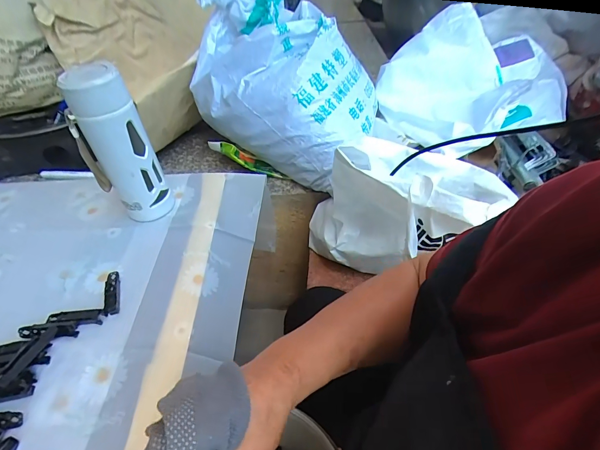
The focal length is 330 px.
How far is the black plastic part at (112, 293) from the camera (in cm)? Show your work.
Opposite edges: (113, 271), (110, 315)
Actual size ≈ 5.5 cm
Size in the image = √((113 - 110)² + (315 - 271)²) = 44 px
Depth = focal length · actual size / size in the image = 330 · 5.5 / 44 = 41.2 cm
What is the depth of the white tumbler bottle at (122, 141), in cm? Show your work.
Opposite edges: (79, 64), (146, 221)
Actual size ≈ 23.3 cm
Size in the image = √((146 - 79)² + (221 - 64)²) = 171 px
Depth = focal length · actual size / size in the image = 330 · 23.3 / 171 = 45.0 cm
